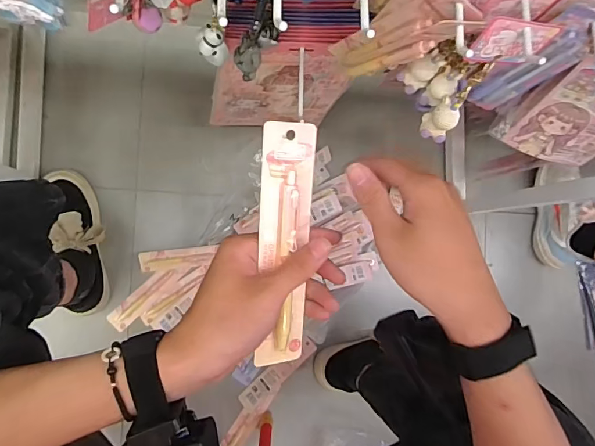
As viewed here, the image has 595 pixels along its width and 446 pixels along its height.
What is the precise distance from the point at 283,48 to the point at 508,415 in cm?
45.0

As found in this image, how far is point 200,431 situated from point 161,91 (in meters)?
0.76

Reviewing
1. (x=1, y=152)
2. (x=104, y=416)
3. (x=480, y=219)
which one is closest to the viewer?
(x=104, y=416)

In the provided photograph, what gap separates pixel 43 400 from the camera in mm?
260

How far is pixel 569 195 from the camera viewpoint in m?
0.79

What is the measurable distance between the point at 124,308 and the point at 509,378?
29.18 inches

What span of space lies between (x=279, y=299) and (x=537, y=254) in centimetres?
94.0

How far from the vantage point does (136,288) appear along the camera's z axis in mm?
850

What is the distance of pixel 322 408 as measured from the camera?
3.092 feet

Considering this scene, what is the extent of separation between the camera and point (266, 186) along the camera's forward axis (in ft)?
1.03

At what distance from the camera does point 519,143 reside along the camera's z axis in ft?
1.87

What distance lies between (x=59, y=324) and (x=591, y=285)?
47.81 inches

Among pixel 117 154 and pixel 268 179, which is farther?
pixel 117 154

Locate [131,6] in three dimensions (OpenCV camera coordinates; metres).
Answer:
(-0.173, -0.225, 0.427)

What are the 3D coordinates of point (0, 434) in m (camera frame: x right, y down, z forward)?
(-0.185, 0.132, 0.252)

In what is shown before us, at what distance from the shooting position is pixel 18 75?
2.610 feet

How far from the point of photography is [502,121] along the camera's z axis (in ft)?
1.87

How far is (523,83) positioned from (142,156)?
0.70 meters

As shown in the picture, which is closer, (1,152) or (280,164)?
(280,164)

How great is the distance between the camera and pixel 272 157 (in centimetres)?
31.2

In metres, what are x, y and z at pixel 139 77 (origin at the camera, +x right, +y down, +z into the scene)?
(-0.336, -0.308, 0.874)

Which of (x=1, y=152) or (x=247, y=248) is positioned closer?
(x=247, y=248)

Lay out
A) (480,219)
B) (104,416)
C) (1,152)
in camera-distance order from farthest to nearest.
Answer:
(480,219) > (1,152) > (104,416)
